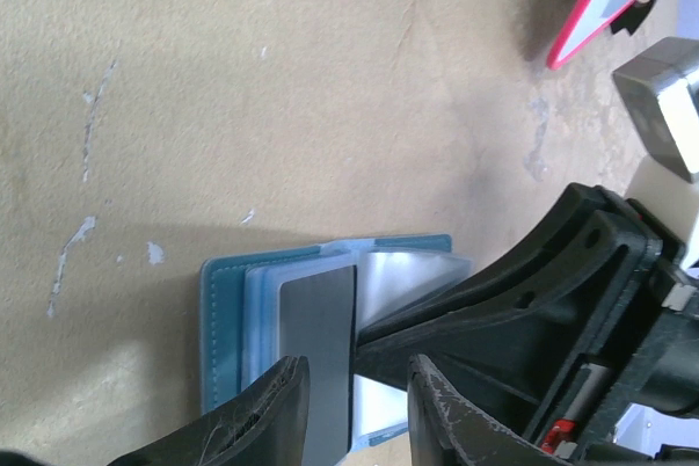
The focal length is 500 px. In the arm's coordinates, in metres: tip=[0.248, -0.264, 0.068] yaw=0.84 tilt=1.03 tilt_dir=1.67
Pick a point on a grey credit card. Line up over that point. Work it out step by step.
Grey credit card: at (315, 296)
Where the gripper would land: (283, 345)
Gap right in the picture: about 0.019 m
Gap up in the picture: about 0.015 m
Picture right, in the arm's axes = (cos(yaw), sin(yaw)) = (cos(0.84), sin(0.84)) = (0.667, 0.745)
Picture up, in the arm's axes = (-sin(yaw), cos(yaw)) = (-0.745, 0.667)
Move = gap right * picture right + gap up * picture up = 0.019 * (0.667, 0.745) + 0.015 * (-0.745, 0.667) = (0.001, 0.024) m
Target = tip + move = (0.248, -0.264) + (0.001, 0.024) = (0.249, -0.240) m
Distance to move = sqrt(0.001^2 + 0.024^2) = 0.024 m
Lined up before moving (within 0.02 m)? 0.024 >= 0.02, so no
